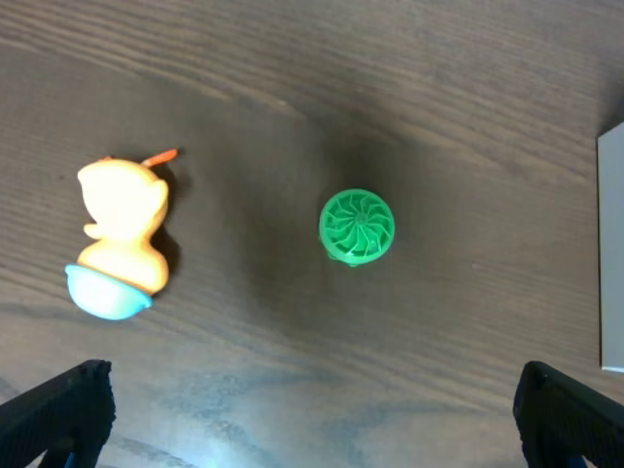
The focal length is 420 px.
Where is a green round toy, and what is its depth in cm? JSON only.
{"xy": [355, 216], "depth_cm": 28.5}
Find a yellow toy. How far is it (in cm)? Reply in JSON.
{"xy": [118, 273], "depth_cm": 25.1}
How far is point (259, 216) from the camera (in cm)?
30.9
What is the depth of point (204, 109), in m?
0.327
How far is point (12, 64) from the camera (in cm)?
32.4
